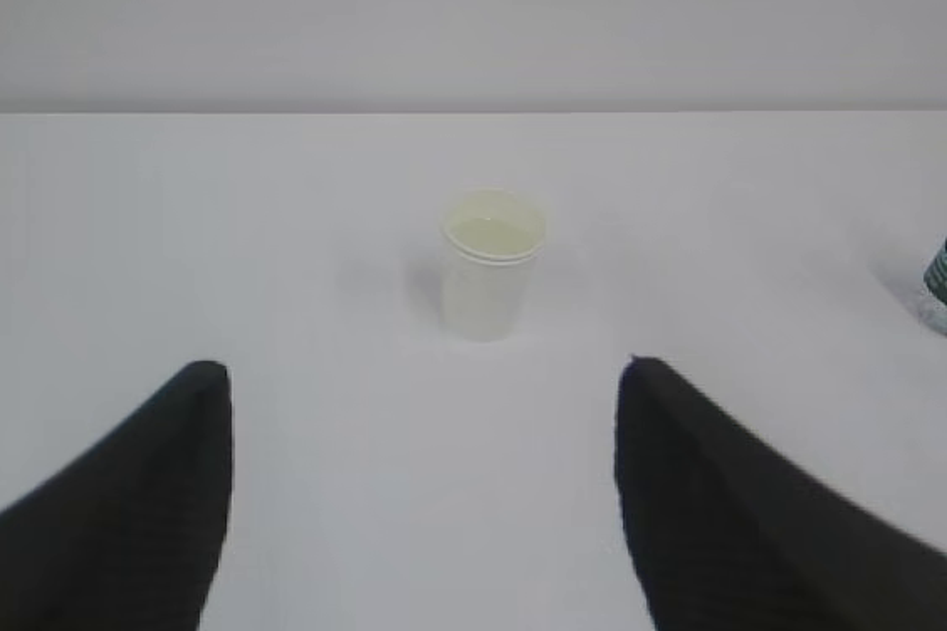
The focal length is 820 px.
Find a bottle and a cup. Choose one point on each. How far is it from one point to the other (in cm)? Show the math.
Bottle: at (931, 302), depth: about 60.0 cm
Cup: at (494, 232), depth: about 54.6 cm
Offset across the image: about 32.3 cm
Depth offset = 60.0 - 54.6 = 5.4 cm
Straight-line distance = sqrt(offset across the image^2 + depth offset^2) = sqrt(32.3^2 + 5.4^2) = 32.7 cm
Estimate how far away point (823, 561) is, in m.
0.071
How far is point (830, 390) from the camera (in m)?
0.538
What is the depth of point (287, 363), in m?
0.518
